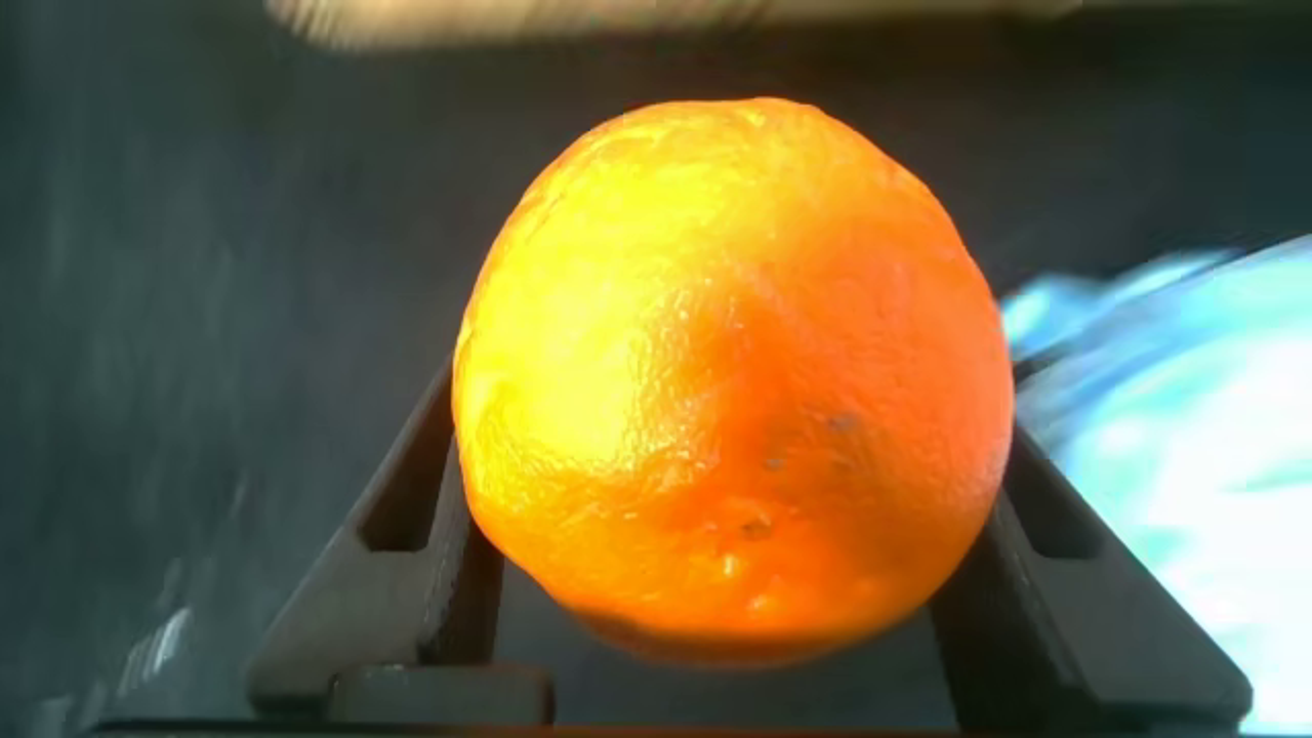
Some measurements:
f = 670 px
the round orange fruit_width:
6 cm
distance from camera to the round orange fruit:
6 cm
